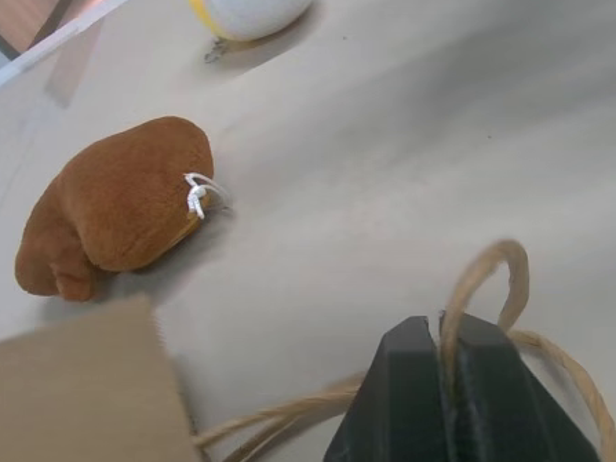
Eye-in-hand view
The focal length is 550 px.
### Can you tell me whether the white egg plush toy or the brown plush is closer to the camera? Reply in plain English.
For the white egg plush toy versus the brown plush, closer to the camera is the brown plush.

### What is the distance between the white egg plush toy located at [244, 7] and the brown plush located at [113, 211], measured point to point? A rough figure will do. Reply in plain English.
The distance from the white egg plush toy located at [244, 7] to the brown plush located at [113, 211] is 6 inches.

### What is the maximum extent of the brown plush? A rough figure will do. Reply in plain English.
Tip to tip, the brown plush measures about 4 inches.

